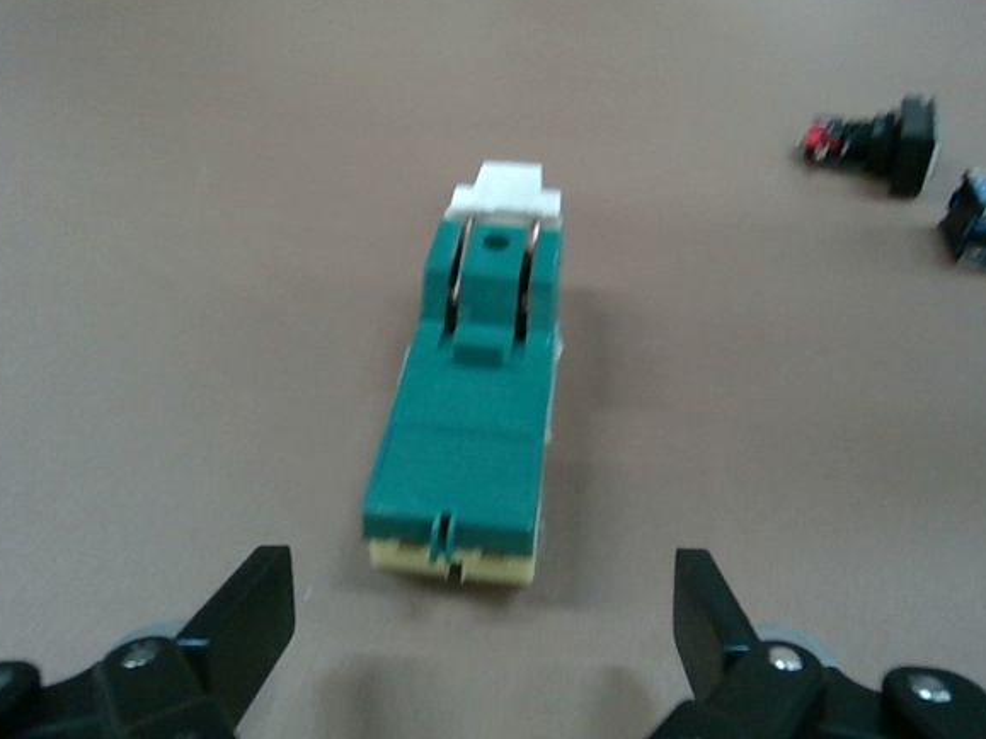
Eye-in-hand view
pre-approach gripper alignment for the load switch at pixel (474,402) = Left 4 millimeters; up 42 millimeters.
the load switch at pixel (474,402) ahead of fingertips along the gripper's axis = 23 millimeters.
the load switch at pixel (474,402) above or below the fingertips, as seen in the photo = Above.
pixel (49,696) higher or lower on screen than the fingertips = Lower.
